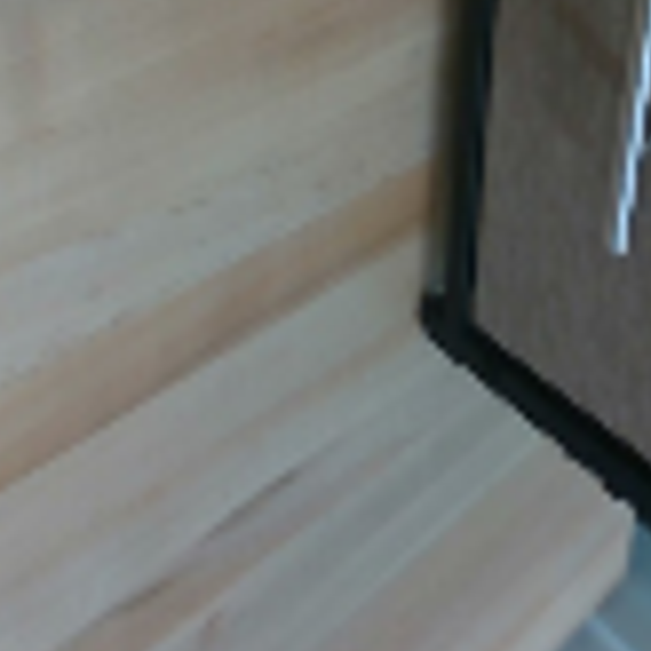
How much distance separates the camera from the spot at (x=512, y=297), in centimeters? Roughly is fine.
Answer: 53 centimeters
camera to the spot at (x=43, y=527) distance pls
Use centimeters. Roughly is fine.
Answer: 45 centimeters
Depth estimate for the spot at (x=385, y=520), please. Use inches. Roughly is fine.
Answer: 25 inches
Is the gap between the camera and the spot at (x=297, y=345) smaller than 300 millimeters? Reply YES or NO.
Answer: NO
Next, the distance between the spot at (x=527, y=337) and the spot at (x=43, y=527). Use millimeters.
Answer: 257 millimeters
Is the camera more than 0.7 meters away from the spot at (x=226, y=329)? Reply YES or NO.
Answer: NO
